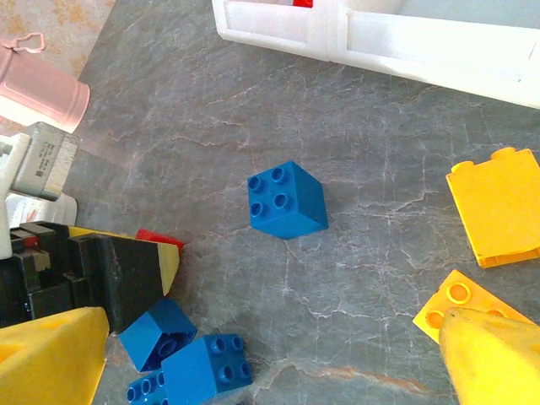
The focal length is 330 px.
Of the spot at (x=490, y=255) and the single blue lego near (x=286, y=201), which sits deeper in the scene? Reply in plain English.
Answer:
The farther one is the single blue lego near (x=286, y=201).
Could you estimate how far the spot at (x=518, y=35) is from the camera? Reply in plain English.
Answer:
The spot at (x=518, y=35) sits about 5.2 inches away.
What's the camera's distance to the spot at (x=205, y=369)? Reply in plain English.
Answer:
It's about 7.2 inches away.
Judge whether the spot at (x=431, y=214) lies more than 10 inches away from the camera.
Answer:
no
